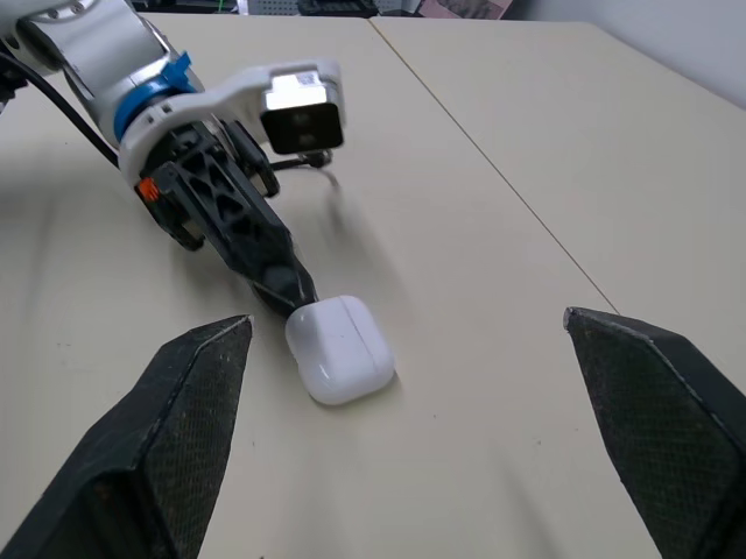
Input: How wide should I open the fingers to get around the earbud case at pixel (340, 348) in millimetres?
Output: 45 mm
